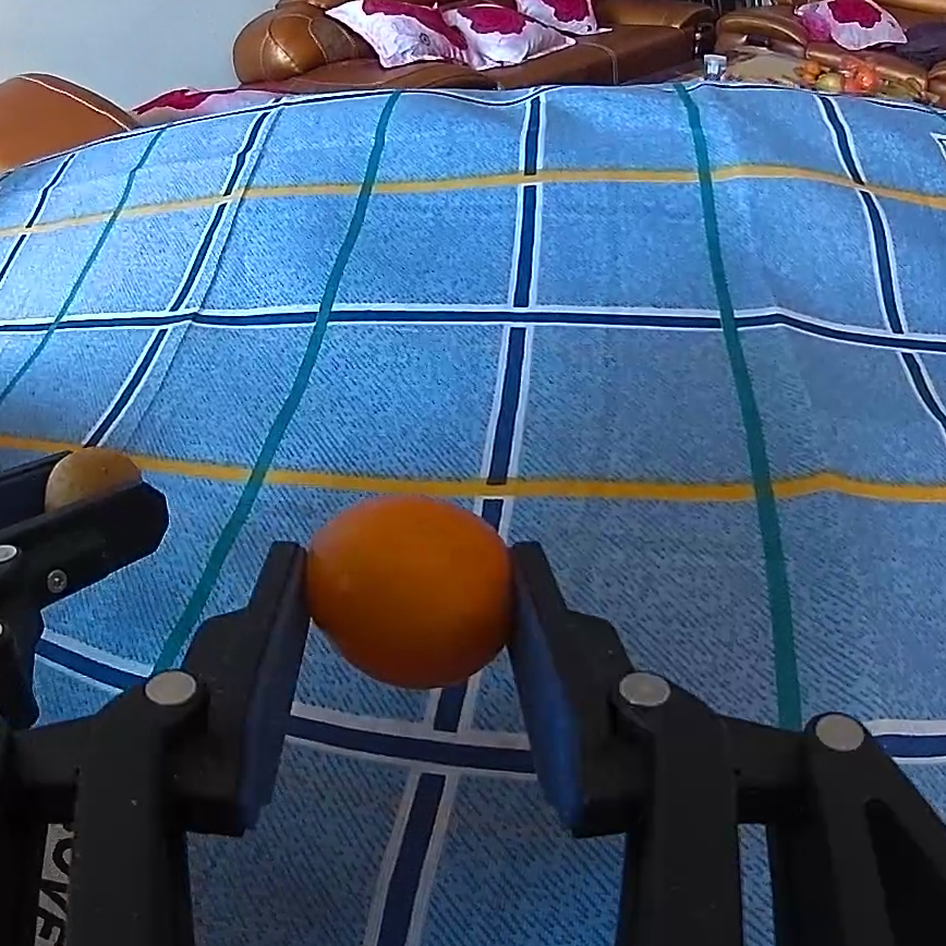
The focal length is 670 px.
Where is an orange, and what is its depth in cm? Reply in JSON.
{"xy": [407, 579], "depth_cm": 10.1}
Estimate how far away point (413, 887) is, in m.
0.11
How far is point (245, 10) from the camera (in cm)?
228.4
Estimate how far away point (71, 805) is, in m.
0.06
